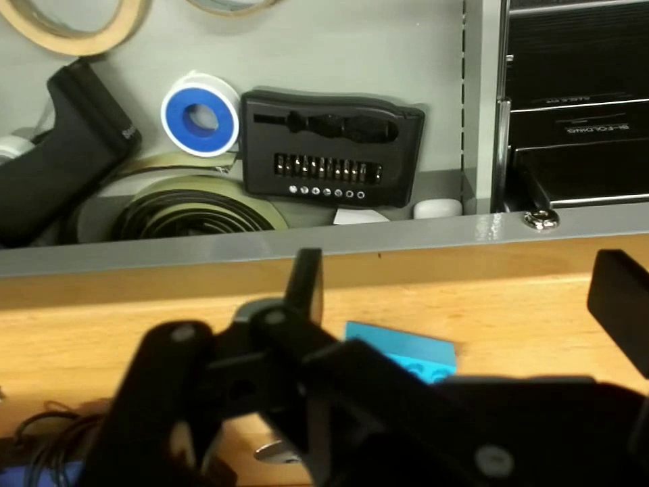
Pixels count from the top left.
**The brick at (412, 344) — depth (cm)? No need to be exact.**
29 cm

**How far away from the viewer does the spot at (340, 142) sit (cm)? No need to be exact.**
36 cm

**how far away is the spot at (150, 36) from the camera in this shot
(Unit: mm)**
352 mm

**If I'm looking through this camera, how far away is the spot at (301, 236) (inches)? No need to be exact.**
13 in

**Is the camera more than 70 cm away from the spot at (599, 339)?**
no

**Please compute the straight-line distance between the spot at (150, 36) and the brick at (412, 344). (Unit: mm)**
271 mm

